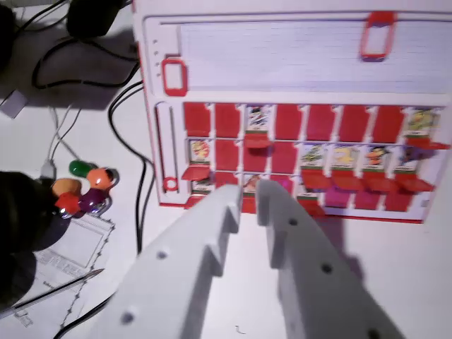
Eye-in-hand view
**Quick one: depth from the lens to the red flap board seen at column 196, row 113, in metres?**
0.255 metres.

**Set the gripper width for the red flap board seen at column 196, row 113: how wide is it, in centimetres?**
Maybe 2.7 centimetres.

